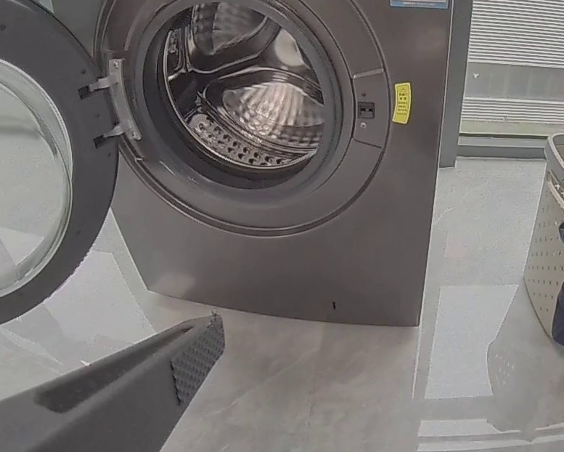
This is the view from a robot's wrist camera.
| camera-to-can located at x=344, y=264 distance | not found |
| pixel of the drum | x=247, y=97 |
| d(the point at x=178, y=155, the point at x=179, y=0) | 253mm |
